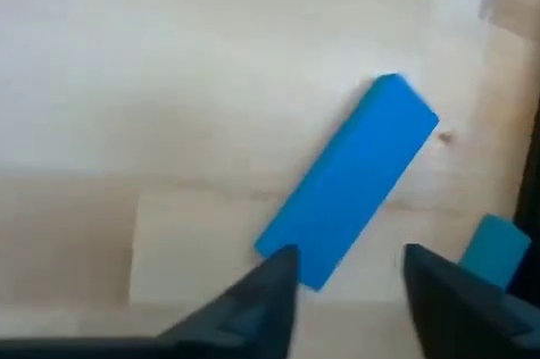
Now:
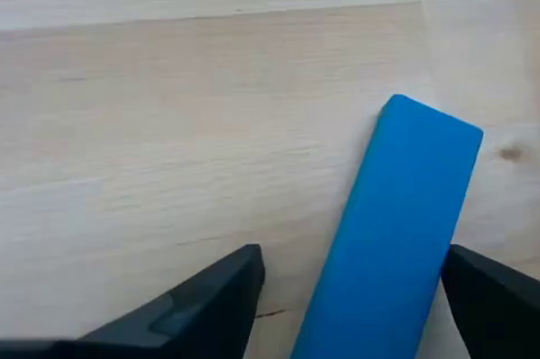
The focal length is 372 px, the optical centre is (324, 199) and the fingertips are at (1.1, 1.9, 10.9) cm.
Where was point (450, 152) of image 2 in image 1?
[410, 131]
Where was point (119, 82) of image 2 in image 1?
out of view
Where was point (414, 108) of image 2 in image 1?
[403, 89]
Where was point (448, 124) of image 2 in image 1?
[419, 109]
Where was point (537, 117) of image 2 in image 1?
[469, 119]
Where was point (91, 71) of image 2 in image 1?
out of view
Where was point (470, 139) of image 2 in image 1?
[427, 124]
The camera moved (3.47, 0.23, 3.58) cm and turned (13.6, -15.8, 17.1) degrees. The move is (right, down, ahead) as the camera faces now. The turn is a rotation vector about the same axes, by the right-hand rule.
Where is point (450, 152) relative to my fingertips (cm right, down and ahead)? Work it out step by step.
Same point in image 1: (410, 131)
Lens distortion: small
Corrected for the turn = (410, 131) rotated by (-13.6, 15.8, -17.1) degrees = (510, 177)
Disparity in x = 510 - 450 = 60 px
Pixels from centre = 510 - 324 = 186 px
Depth = (focal length * move right - pixels from centre * move ahead) / disparity = (372 * 3.47 - 186 * 3.58) / 60 = (1290.84 - 665.88) / 60 = 624.96 / 60 = 10.4 cm
Right of the camera = (x - centre x) * depth / focal length = (450 - 324) * 10.4 / 372 = 3.5 cm
Down from the camera = (y - centre y) * depth / focal length = (152 - 199) * 10.4 / 372 = -1.3 cm
From the fingertips = (right, down, depth) - fingertips = (3.5, -1.3, 10.4) - (1.1, 1.9, 10.9) = (2.4, -3.2, -0.5) cm
Between the fingers? no
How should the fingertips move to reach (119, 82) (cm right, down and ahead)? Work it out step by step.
Same point in image 1: out of view, so can't triangulate
Estimated depth ~ 10.7 cm
Right of the camera = (x - centre x) * depth / focal length = (119 - 324) * 10.7 / 372 = -5.9 cm
Down from the camera = (y - centre y) * depth / focal length = (82 - 199) * 10.7 / 372 = -3.4 cm
From the fingertips = (right, down, depth) - fingertips = (-5.9, -3.4, 10.7) - (1.1, 1.9, 10.9) = (-7.0, -5.3, -0.2) cm
Between the fingers? no
